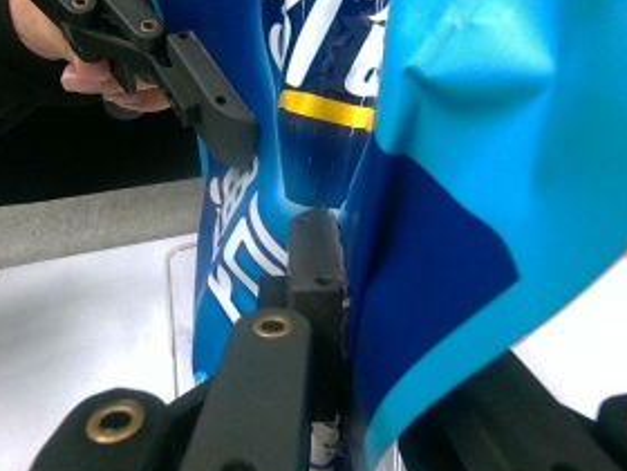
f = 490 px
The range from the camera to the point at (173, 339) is 349 millimetres.
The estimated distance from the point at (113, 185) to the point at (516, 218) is 1334 millimetres.
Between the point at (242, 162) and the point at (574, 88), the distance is 115 millimetres.
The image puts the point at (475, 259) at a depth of 53 millimetres.
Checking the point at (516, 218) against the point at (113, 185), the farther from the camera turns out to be the point at (113, 185).
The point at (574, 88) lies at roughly 42 millimetres from the camera.
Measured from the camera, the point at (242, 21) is 136 millimetres away.
